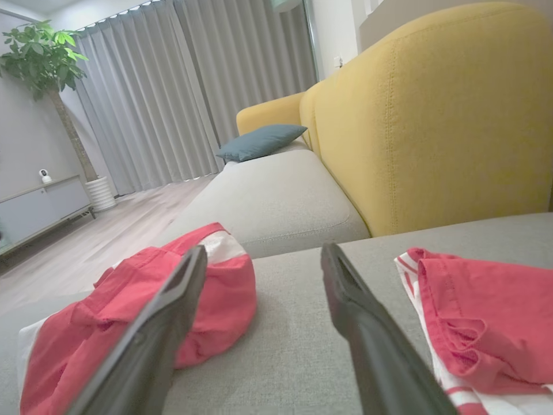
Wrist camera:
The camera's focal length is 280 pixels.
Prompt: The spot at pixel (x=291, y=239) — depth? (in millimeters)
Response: approximately 616 mm

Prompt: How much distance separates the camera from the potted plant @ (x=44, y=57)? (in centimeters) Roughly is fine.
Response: approximately 271 cm

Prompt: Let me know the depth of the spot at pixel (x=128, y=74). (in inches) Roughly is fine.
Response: approximately 139 in

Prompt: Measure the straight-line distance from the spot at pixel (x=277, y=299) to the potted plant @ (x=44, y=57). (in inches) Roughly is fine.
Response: approximately 145 in

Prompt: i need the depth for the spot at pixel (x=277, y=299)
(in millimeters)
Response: approximately 324 mm

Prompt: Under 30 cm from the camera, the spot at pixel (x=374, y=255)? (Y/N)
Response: N

